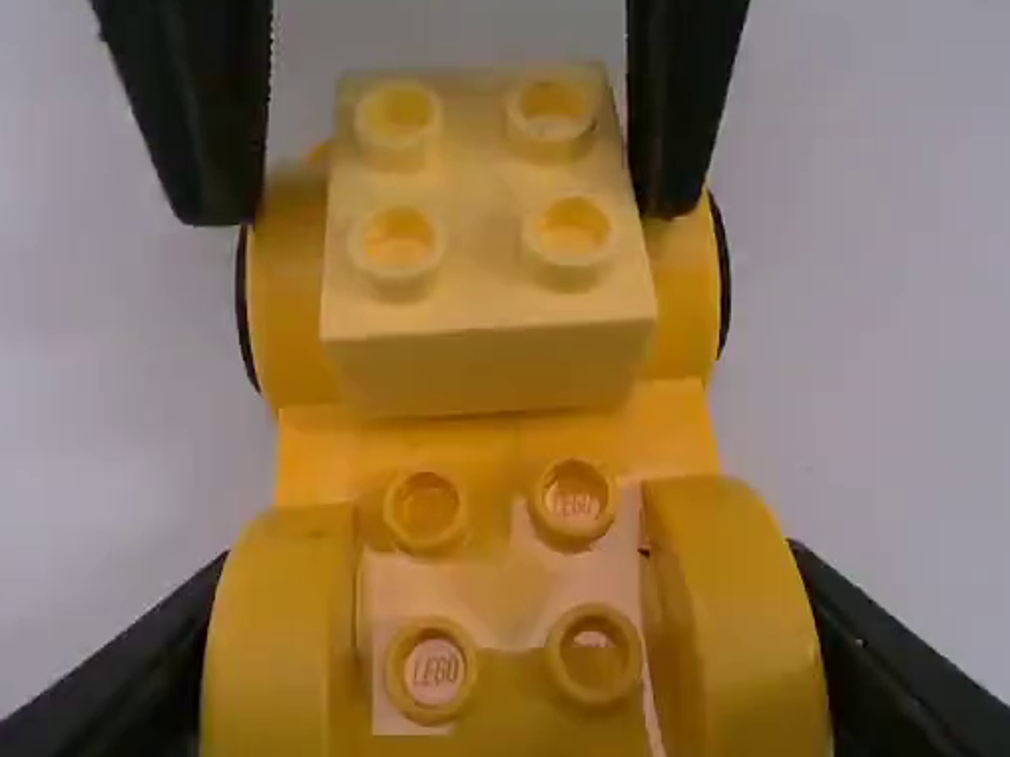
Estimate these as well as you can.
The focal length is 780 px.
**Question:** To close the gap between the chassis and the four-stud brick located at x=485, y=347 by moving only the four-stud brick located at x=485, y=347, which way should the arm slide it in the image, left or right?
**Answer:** Left.

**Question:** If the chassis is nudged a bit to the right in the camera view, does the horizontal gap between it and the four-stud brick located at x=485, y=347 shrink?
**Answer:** Yes.

